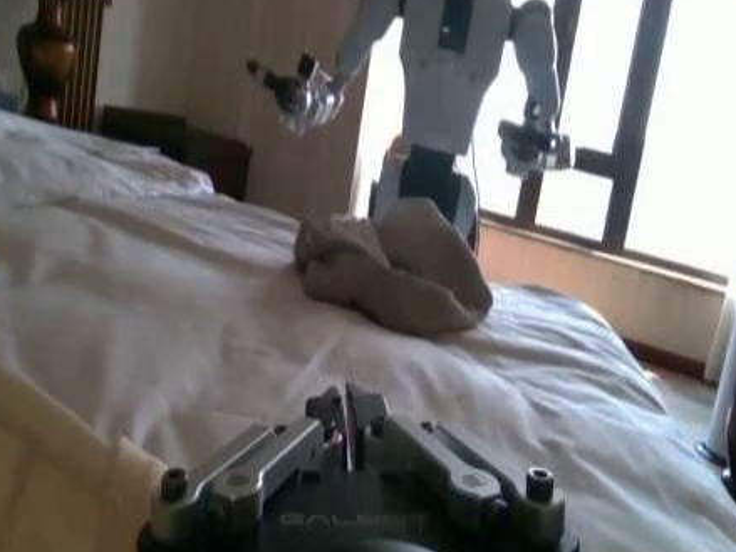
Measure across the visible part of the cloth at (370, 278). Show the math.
Real size ≈ 28.8 cm
Endpoints: (308, 293), (471, 256)
Size in pixels = √((471 − 308)² + (293 − 256)²) = 167 px
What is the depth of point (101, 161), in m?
1.244
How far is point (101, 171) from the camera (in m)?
1.148
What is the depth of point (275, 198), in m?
3.308
